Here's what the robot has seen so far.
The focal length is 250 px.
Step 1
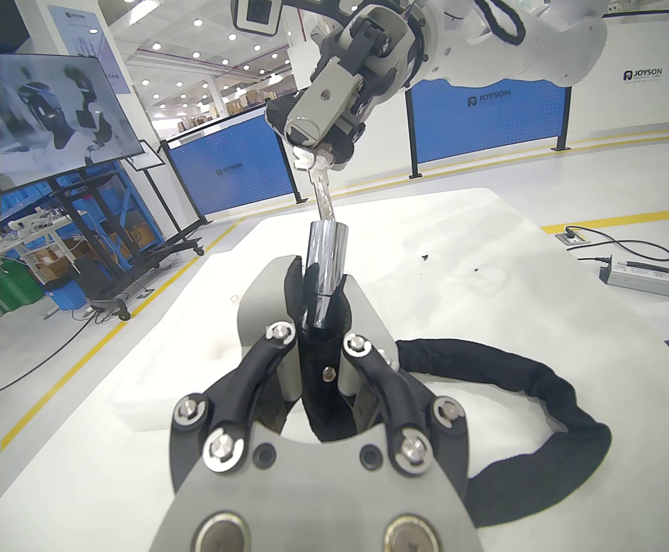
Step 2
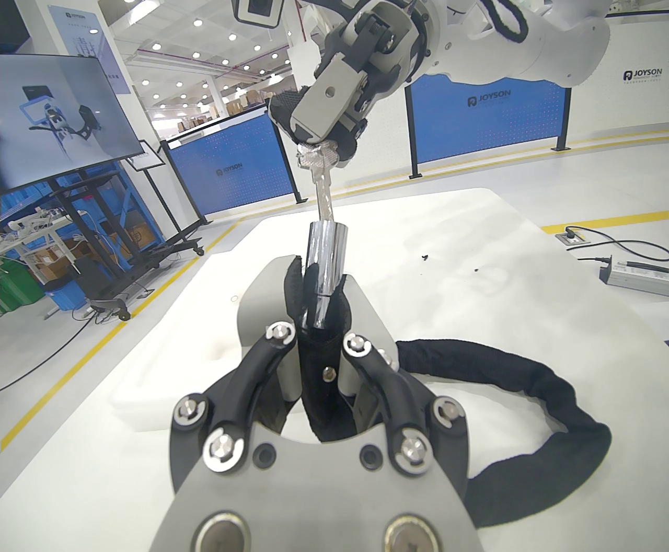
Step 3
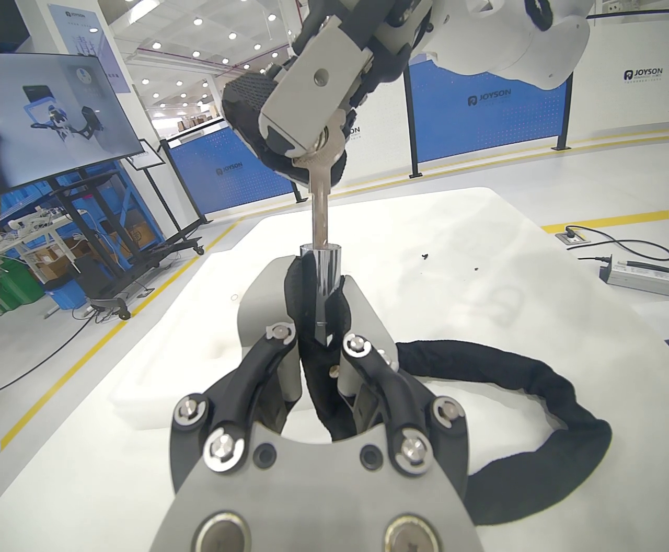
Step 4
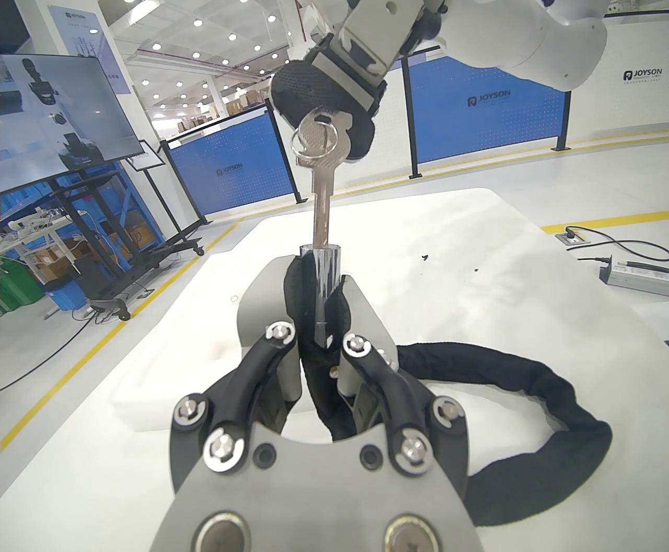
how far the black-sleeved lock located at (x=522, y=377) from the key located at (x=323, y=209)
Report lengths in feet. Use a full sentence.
A straight line from the black-sleeved lock located at (x=522, y=377) to the key located at (x=323, y=209) would be 0.7 ft long.

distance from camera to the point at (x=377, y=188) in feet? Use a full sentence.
Along the camera's viewing axis, the point at (x=377, y=188) is 9.4 ft out.

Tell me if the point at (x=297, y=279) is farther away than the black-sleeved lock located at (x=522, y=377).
No

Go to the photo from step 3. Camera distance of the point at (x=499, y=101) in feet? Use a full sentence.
The distance between the camera and the point at (x=499, y=101) comes out to 7.4 ft.

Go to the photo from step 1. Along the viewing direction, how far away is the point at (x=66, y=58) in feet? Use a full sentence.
From where the picture was taken, the point at (x=66, y=58) is about 5.3 ft away.

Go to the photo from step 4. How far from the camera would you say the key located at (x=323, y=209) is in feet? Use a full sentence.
The key located at (x=323, y=209) is at a depth of 0.4 ft.

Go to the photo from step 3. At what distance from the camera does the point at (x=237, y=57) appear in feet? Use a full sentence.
By my estimate, the point at (x=237, y=57) is 14.8 ft from the camera.

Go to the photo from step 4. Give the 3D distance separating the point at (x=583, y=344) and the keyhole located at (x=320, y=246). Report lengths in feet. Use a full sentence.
Measured in 3D, the distance from the point at (x=583, y=344) to the keyhole located at (x=320, y=246) is 0.9 ft.

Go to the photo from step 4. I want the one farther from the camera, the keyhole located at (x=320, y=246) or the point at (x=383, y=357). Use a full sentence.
Checking the keyhole located at (x=320, y=246) against the point at (x=383, y=357), the farther from the camera turns out to be the keyhole located at (x=320, y=246).

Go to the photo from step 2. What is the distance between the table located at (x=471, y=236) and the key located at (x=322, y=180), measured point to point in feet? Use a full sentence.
The real-world distance between the table located at (x=471, y=236) and the key located at (x=322, y=180) is approximately 1.2 ft.

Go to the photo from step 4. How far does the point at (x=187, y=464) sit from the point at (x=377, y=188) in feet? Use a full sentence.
The segment joining the point at (x=377, y=188) and the point at (x=187, y=464) has a length of 10.1 ft.

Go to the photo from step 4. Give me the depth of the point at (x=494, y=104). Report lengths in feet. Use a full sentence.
The point at (x=494, y=104) is at a depth of 7.5 ft.

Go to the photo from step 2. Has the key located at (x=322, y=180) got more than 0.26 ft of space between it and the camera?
Yes

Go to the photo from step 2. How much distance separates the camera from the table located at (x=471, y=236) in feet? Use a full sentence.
By my estimate, the table located at (x=471, y=236) is 1.3 ft from the camera.

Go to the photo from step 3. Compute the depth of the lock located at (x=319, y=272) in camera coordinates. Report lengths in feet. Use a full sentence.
Looking through the camera, the lock located at (x=319, y=272) is about 0.4 ft away.

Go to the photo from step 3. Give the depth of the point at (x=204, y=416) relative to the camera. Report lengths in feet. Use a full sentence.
The distance from the camera to the point at (x=204, y=416) is 0.2 ft.

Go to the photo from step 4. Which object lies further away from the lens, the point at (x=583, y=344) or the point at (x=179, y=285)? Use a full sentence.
Seen from the camera, of the point at (x=583, y=344) and the point at (x=179, y=285) the further one is the point at (x=179, y=285).

